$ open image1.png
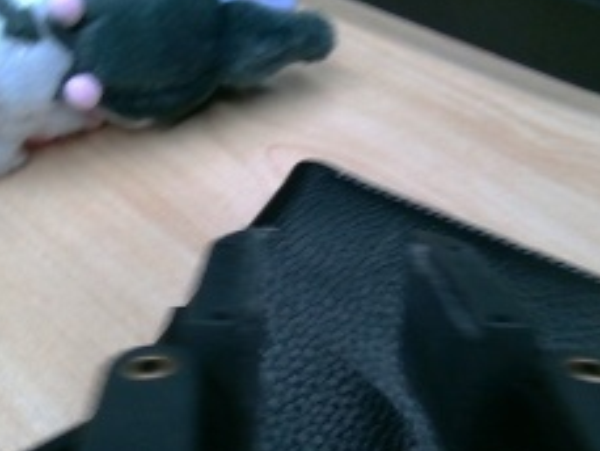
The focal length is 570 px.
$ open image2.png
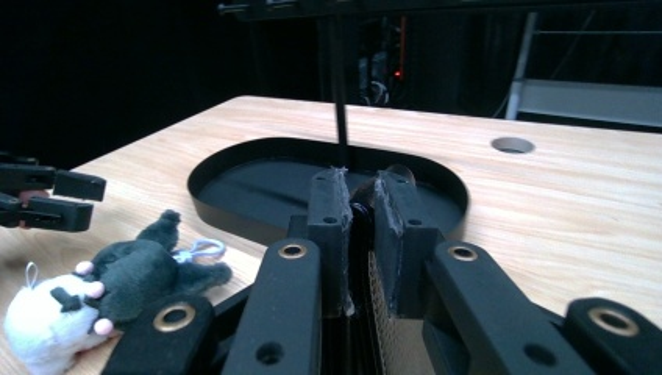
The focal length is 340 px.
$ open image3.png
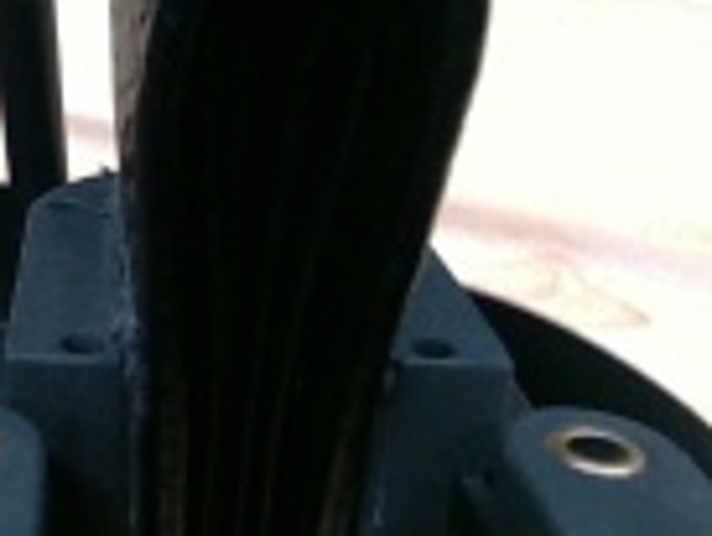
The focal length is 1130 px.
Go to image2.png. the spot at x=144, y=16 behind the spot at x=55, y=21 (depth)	0.179 meters
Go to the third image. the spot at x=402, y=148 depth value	0.067 meters
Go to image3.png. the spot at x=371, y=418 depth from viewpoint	0.078 meters
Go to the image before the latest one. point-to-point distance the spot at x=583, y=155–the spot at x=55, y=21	1.207 meters
